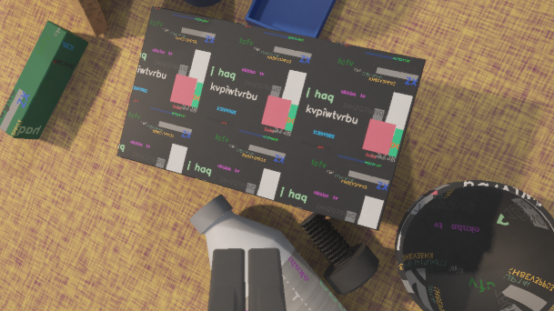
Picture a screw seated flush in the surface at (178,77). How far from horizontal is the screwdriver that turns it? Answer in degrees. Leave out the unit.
90

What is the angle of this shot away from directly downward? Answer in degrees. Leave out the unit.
7

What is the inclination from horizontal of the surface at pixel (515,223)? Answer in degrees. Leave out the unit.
54

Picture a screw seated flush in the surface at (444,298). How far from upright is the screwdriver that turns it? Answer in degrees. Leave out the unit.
58

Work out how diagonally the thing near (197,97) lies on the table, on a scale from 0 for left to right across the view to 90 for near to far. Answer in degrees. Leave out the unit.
15

